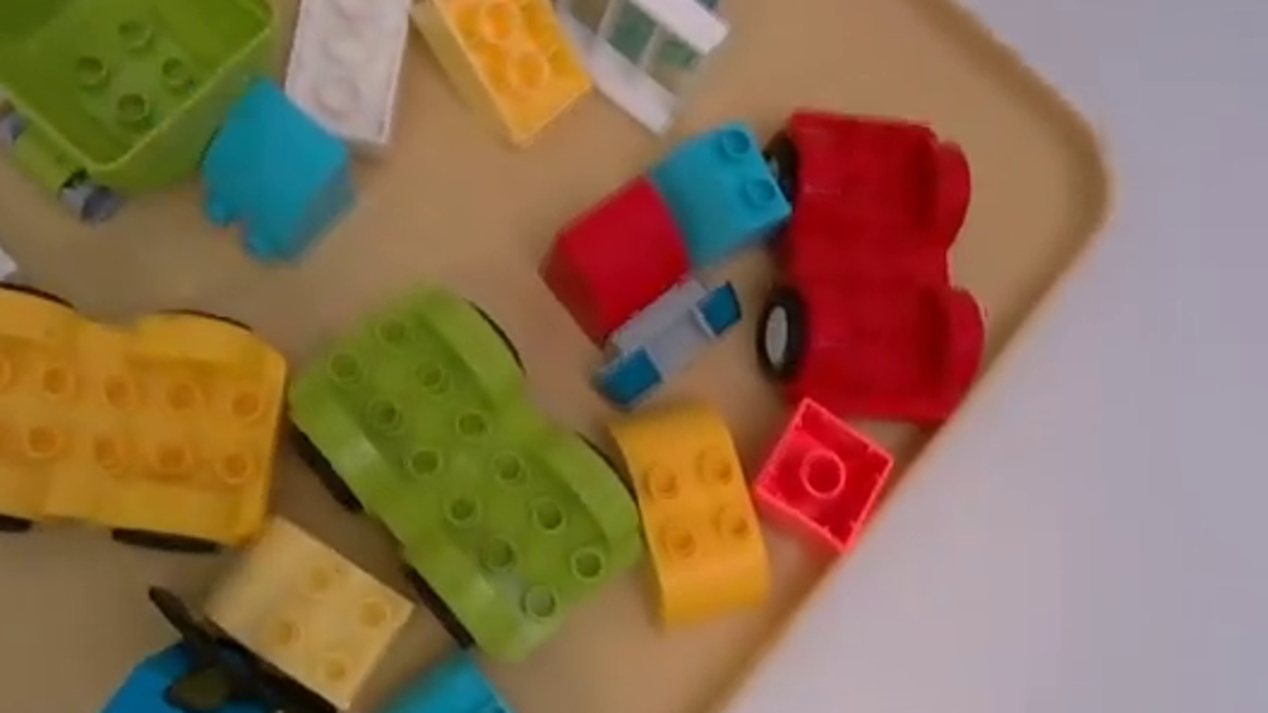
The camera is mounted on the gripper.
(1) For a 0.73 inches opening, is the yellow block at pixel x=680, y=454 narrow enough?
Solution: Nope
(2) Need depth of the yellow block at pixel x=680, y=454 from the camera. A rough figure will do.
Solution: Roughly 10 inches
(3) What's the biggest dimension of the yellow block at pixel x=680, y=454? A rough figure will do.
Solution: Roughly 2 inches
